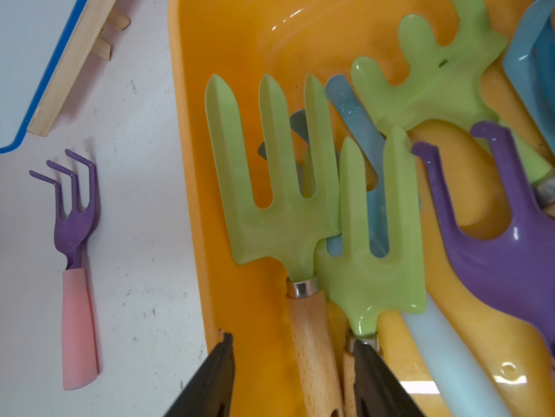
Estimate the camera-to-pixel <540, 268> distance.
10.5 centimetres.

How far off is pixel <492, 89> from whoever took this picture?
13.2 centimetres.

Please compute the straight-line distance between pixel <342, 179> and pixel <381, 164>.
2.4 centimetres.

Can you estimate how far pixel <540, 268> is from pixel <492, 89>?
8.6 centimetres.

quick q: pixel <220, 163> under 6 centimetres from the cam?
No.

